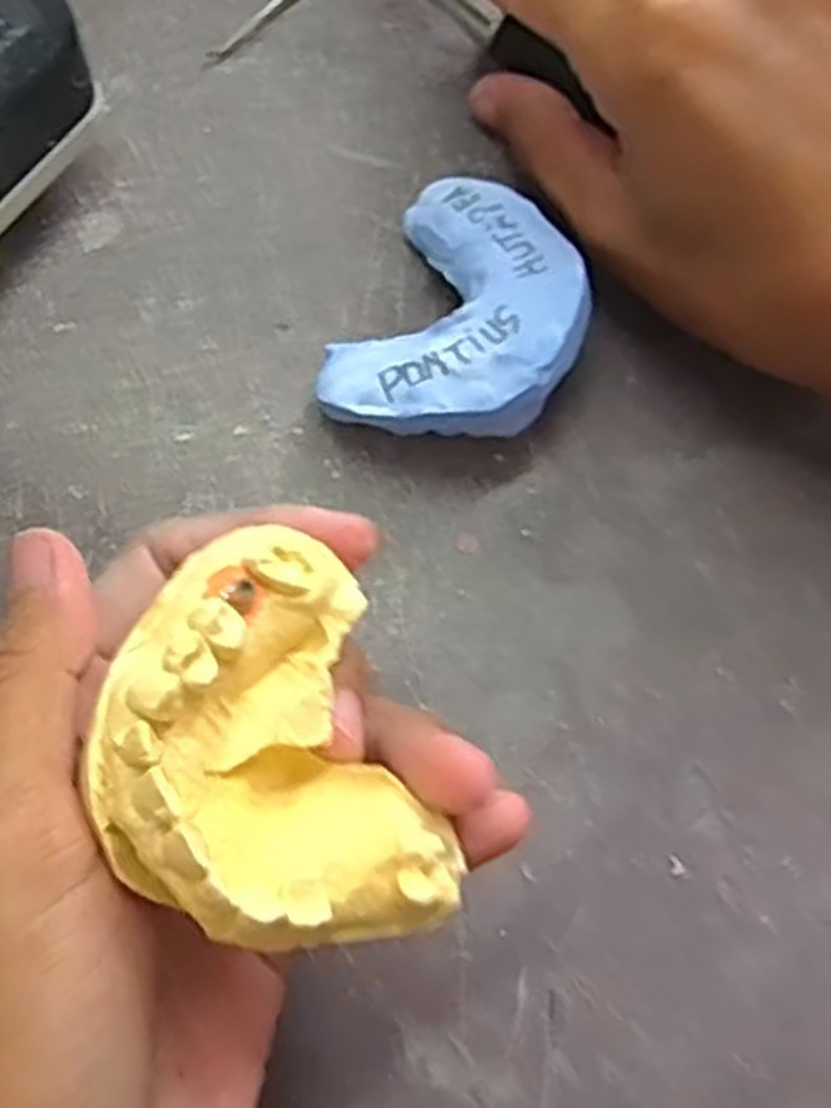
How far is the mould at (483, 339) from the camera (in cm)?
25.7
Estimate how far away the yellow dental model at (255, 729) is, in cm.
18.2
